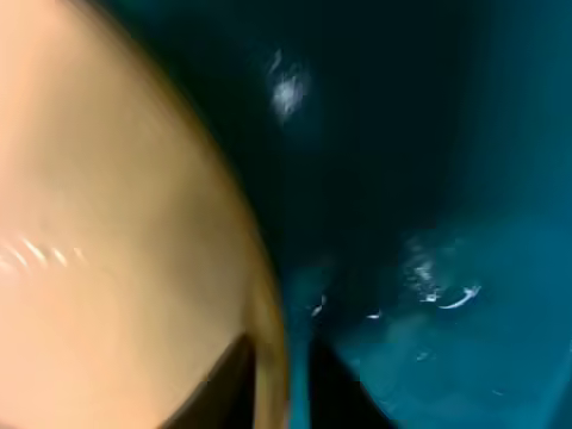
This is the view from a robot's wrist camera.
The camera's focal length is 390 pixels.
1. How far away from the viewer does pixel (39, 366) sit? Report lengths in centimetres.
It's 12 centimetres away.
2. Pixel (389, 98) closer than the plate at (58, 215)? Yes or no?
Yes
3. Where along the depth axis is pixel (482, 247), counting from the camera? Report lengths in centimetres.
Close to 8 centimetres.
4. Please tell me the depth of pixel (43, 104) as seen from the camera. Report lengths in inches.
3 inches or so.
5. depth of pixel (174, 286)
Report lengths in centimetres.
Approximately 10 centimetres.
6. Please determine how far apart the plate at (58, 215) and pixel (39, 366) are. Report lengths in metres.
The distance is about 0.06 metres.
